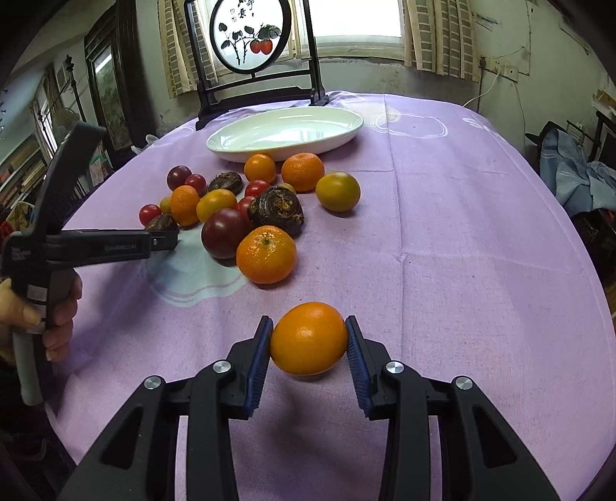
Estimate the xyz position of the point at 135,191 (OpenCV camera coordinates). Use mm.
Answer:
(-317, -129, 335)

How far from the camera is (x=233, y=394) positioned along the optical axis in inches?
2.56

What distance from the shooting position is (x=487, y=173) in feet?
0.800

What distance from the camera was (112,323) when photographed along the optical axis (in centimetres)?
15.9

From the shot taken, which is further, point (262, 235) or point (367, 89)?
point (367, 89)

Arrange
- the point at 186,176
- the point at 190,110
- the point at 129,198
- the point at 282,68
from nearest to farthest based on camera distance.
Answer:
1. the point at 186,176
2. the point at 129,198
3. the point at 282,68
4. the point at 190,110

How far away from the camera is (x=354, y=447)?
9.3 cm

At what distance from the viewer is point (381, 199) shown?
0.746ft

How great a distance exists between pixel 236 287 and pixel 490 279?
19.9 centimetres

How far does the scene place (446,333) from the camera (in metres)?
0.127

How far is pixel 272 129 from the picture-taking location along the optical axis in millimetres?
403

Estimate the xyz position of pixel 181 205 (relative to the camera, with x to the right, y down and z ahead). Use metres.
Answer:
(-0.130, -0.058, 0.213)

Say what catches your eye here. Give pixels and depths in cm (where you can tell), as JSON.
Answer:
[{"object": "dish", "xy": [231, 148]}, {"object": "small orange fruit", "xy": [308, 339], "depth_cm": 10.0}, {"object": "dark framed screen", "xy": [254, 50]}]

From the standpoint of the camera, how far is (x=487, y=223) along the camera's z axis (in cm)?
18.4

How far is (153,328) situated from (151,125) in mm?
1818

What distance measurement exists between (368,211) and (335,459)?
0.200 metres

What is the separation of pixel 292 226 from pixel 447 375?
0.157 meters

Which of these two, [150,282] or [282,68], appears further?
[282,68]
